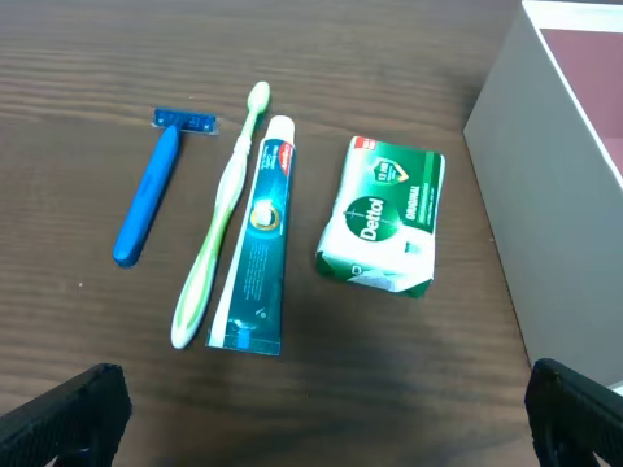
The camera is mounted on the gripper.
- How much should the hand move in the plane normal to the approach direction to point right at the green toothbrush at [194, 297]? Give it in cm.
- left: 5.9 centimetres, then down: 4.5 centimetres
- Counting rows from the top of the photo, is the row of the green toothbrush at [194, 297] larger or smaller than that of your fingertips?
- smaller
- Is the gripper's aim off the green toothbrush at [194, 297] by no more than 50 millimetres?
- no
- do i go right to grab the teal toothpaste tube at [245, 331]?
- no
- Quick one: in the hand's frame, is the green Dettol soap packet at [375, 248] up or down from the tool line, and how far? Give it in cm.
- down: 2.3 centimetres
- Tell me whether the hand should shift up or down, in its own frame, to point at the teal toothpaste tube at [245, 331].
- down
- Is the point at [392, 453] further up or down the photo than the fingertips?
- down
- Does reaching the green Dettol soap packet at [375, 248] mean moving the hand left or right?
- right
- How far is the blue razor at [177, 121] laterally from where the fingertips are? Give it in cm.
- left: 9.1 centimetres
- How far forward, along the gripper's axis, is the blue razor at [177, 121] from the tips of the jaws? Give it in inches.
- around 8.2 inches
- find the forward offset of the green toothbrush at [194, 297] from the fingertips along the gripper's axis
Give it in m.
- around 0.099 metres
